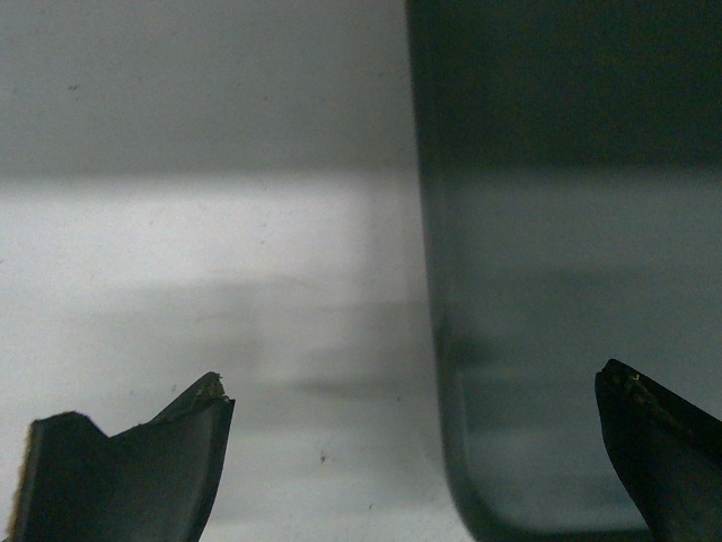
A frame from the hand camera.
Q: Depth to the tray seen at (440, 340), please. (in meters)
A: 0.141 meters
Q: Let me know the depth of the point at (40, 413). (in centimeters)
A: 13.1 centimeters
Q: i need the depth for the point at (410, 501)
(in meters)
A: 0.136 meters
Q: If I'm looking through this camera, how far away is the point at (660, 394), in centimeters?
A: 8.7 centimeters
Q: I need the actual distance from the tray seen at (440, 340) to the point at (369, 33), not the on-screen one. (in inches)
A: 4.2 inches
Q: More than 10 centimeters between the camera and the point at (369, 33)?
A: yes
